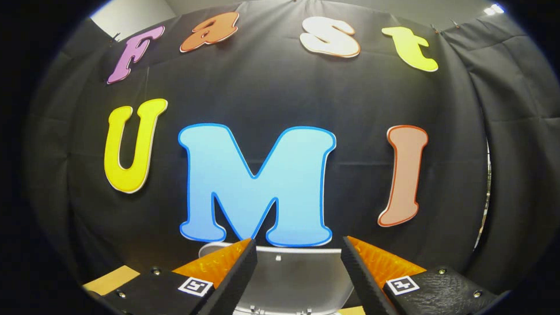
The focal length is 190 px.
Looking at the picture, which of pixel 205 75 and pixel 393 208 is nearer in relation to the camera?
pixel 393 208

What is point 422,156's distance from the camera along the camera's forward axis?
374mm

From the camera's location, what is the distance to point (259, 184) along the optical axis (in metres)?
0.356

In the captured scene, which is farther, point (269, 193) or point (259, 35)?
point (259, 35)

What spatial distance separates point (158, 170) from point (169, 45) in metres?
0.518

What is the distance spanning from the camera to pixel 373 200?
1.219 ft

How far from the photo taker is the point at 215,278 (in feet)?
0.255

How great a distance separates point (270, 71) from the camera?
40.8 cm

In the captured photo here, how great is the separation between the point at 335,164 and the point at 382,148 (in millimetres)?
124

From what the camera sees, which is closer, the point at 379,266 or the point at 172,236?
the point at 379,266

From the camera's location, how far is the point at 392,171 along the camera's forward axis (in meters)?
0.374

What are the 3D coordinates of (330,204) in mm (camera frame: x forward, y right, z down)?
(362, 105, 112)

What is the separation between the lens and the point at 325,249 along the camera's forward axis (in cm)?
35.4

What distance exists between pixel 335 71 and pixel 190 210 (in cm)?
50.9

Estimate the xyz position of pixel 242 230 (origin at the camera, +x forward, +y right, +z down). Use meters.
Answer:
(0.350, -0.080, 0.171)

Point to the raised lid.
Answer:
(297,280)

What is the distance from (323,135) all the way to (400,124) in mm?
212

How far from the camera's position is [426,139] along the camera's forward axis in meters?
0.375
